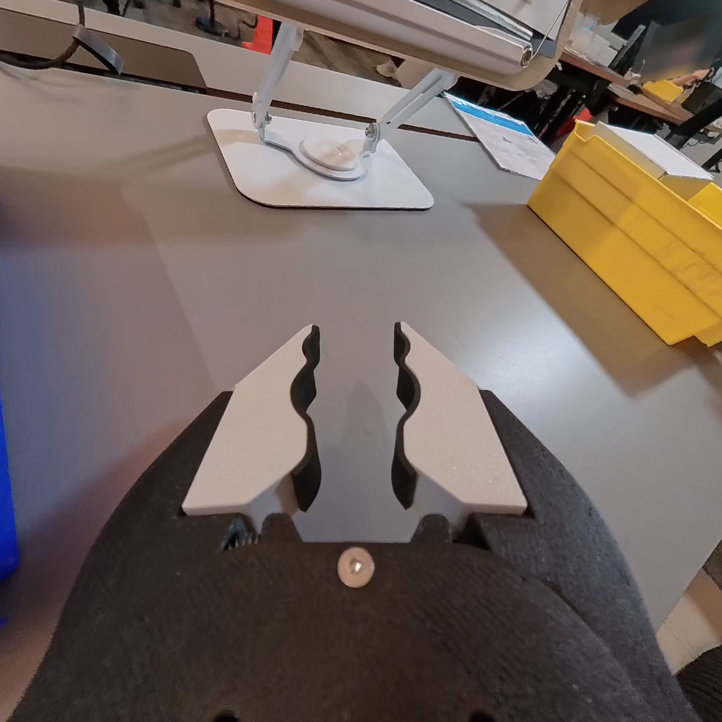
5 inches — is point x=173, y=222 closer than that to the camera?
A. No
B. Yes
A.

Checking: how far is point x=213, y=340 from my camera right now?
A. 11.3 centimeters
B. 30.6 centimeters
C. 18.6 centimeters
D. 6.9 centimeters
C.

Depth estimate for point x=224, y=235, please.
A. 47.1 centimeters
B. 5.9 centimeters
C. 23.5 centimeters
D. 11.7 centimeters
C.

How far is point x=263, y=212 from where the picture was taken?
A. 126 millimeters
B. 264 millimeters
B.

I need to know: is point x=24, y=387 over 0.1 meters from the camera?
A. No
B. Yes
B.

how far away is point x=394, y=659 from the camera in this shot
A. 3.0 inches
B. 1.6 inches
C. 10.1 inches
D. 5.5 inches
B.

